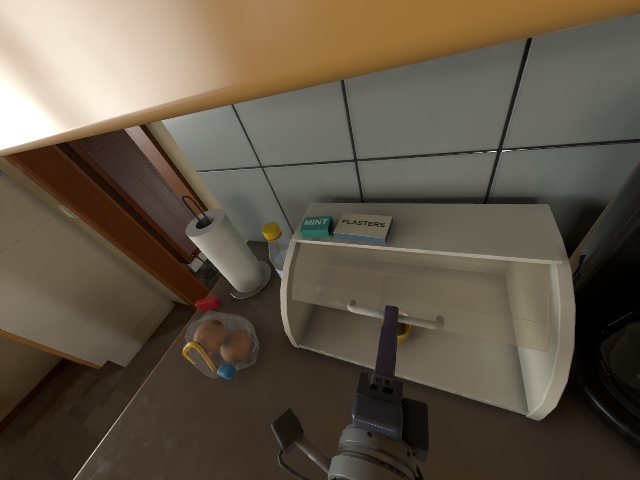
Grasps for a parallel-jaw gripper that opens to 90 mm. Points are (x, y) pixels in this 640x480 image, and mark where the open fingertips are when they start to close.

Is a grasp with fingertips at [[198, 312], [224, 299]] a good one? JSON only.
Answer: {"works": true}

